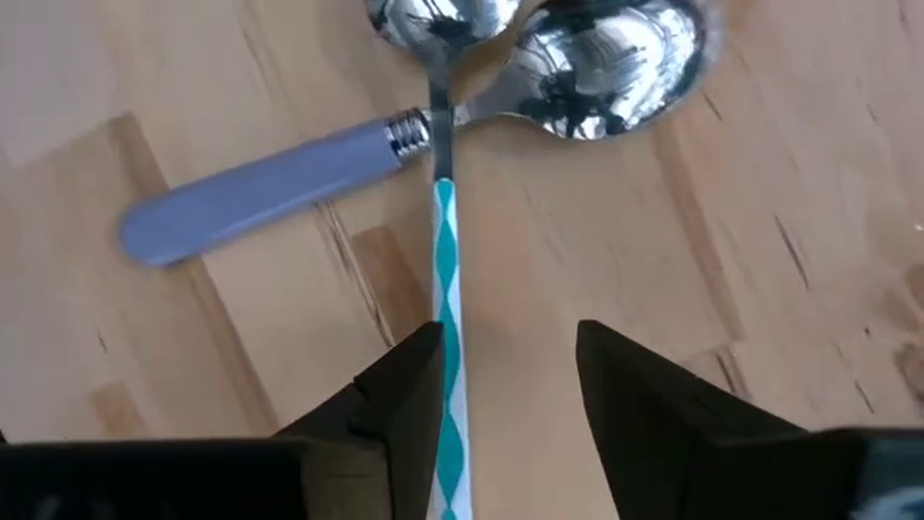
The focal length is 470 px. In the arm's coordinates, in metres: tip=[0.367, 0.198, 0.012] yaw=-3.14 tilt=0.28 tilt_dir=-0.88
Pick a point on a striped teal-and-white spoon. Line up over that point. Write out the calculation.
Striped teal-and-white spoon: pixel (445, 291)
Spot straight below the gripper: (520, 324)
Error right in the picture ≈ -0.017 m
Error up in the picture ≈ 0.011 m
Picture right, in the arm's axes = (cos(yaw), sin(yaw)) = (cos(-3.14), sin(-3.14)) = (-1.000, -0.002)
Picture up, in the arm's axes = (-sin(yaw), cos(yaw)) = (0.002, -1.000)
Move = error right × picture right + error up × picture up = -0.017 × (-1.000, -0.002) + 0.011 × (0.002, -1.000) = (0.017, -0.011) m
Target = tip + move = (0.367, 0.198) + (0.017, -0.011) = (0.384, 0.187) m
Length of the move = √(0.017² + (-0.011)²) = 0.02025 m
Lined up to begin with (within 0.02 m)? 0.02025 ≥ 0.02, so no
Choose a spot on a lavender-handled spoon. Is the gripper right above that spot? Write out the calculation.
Lavender-handled spoon: pixel (262, 195)
Spot straight below the gripper: (520, 324)
Error right in the picture ≈ -0.065 m
Error up in the picture ≈ 0.033 m
Picture right, in the arm's axes = (cos(yaw), sin(yaw)) = (cos(-3.14), sin(-3.14)) = (-1.000, -0.002)
Picture up, in the arm's axes = (-sin(yaw), cos(yaw)) = (0.002, -1.000)
Move = error right × picture right + error up × picture up = -0.065 × (-1.000, -0.002) + 0.033 × (0.002, -1.000) = (0.065, -0.033) m
Target = tip + move = (0.367, 0.198) + (0.065, -0.033) = (0.432, 0.165) m
Length of the move = √(0.065² + (-0.033)²) = 0.073 m
Lined up (within 0.02 m)? 0.073 ≥ 0.02, so no
